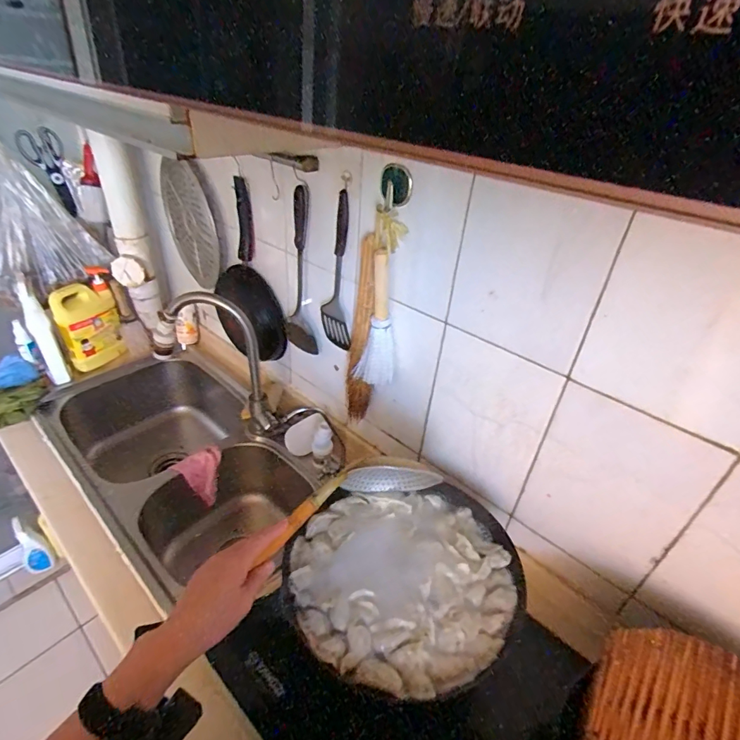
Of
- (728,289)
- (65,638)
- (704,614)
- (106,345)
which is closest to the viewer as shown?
(728,289)

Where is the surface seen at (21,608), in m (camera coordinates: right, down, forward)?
(-1.120, 0.766, 1.403)

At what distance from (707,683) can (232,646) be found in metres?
0.62

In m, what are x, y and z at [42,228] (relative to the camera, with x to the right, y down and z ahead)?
(-0.799, -0.345, 1.064)

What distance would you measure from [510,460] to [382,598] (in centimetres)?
29.3

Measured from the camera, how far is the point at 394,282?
73.3 cm

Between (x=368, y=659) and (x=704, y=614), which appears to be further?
(x=704, y=614)

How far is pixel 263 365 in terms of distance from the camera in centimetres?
106.9

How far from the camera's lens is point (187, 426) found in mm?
1278

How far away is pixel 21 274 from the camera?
101.5 cm

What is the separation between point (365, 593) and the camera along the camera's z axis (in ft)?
1.95

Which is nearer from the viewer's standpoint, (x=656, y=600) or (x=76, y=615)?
(x=656, y=600)

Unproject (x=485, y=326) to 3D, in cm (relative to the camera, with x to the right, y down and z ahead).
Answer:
(17.3, -6.6, 65.5)

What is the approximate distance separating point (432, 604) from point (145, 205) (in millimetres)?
1134

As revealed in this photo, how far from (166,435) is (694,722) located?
1231 millimetres

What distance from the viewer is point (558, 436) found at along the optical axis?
2.087 ft

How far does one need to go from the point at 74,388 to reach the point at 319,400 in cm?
63.6

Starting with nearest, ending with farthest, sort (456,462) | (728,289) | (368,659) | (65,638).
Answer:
(728,289)
(368,659)
(456,462)
(65,638)

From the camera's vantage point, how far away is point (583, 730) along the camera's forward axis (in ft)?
1.59

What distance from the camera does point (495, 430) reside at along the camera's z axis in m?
0.71

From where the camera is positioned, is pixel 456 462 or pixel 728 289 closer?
pixel 728 289

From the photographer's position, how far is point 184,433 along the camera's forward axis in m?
1.27

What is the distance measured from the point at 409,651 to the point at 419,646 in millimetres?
13
